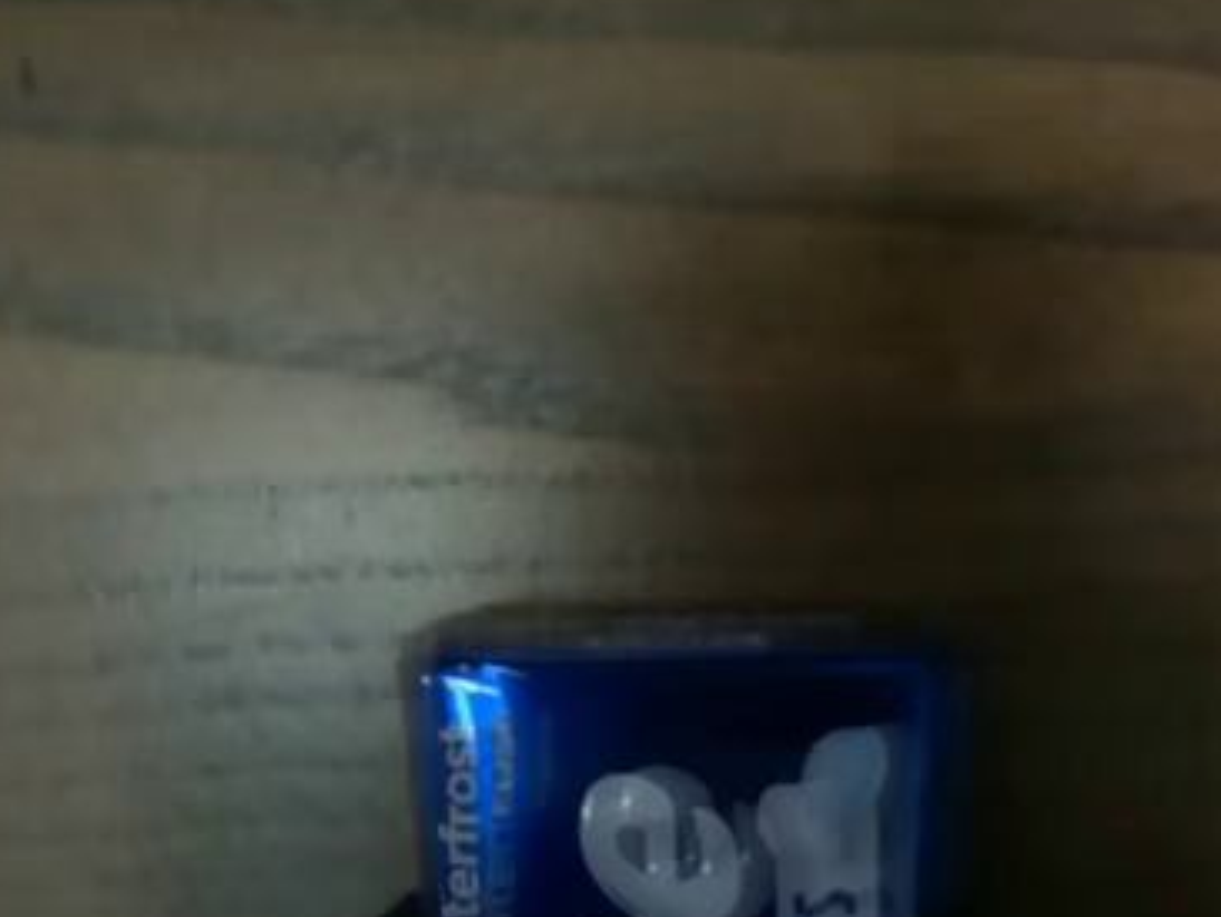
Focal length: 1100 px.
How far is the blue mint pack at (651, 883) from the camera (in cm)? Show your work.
Actual size ≈ 3.4 cm
Edge pixels: (423, 883), (938, 883)
Size in the image = 938 − 423 = 515 px
Distance from the camera = focal length × actual size / size in the image = 1100 × 3.4 / 515 = 7.3 cm
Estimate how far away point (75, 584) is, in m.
0.095
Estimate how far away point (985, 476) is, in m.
0.094
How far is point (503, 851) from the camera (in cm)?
7.1
